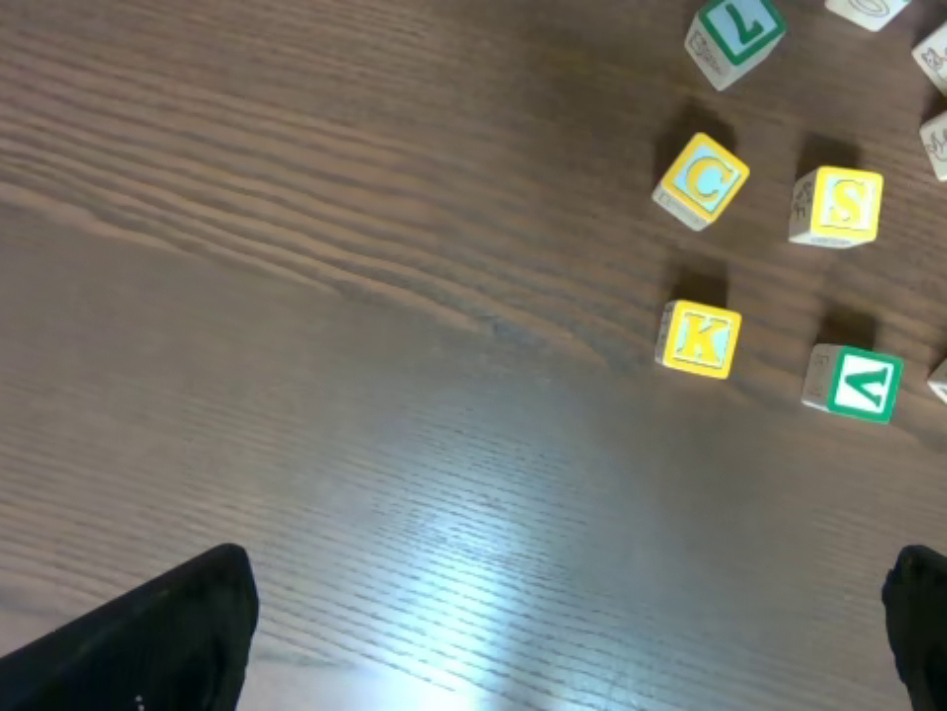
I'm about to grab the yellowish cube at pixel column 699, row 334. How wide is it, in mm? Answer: approx. 34 mm
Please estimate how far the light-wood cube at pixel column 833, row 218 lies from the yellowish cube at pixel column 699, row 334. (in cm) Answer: approx. 7.9 cm
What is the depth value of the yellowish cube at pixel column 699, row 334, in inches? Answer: approx. 11.2 in
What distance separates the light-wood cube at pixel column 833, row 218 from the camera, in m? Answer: approx. 0.283 m
